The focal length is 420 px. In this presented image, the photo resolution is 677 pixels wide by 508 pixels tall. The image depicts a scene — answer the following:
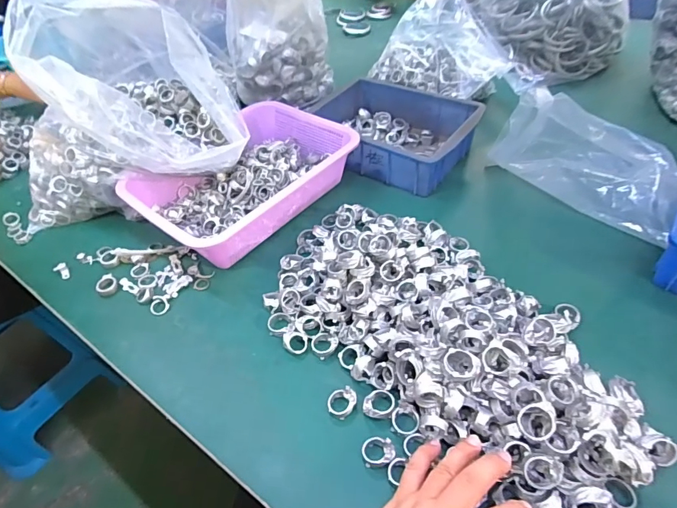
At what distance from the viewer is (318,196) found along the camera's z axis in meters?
0.620

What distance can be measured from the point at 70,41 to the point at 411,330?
974 mm

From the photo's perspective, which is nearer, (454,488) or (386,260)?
(454,488)

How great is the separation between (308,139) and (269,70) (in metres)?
0.143

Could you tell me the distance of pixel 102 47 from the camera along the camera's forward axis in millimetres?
925

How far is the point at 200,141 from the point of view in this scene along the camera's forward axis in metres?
0.609

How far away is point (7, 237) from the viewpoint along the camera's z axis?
60.0cm

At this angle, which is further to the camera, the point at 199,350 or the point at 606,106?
the point at 606,106

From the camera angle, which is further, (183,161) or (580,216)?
(580,216)

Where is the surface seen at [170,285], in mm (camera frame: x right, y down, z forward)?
(-215, 41, 520)

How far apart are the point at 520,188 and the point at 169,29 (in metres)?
0.523

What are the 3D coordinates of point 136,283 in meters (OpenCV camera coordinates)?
(-0.262, 0.038, 0.523)

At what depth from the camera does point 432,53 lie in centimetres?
72.9

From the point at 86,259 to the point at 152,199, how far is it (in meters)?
0.121

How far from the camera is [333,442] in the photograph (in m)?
0.385

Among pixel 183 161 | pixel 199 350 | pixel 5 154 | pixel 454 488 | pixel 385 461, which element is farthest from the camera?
pixel 5 154

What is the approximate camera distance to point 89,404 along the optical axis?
1.134m

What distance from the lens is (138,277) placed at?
53.0 cm

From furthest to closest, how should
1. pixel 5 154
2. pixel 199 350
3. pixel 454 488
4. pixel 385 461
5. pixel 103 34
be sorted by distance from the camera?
pixel 103 34 > pixel 5 154 > pixel 199 350 > pixel 385 461 > pixel 454 488

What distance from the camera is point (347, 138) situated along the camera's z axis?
1.995 feet

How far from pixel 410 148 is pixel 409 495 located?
52.5cm

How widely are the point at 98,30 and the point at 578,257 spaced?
3.425ft

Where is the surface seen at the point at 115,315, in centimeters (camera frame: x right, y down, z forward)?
(-27.3, 7.5, 49.3)
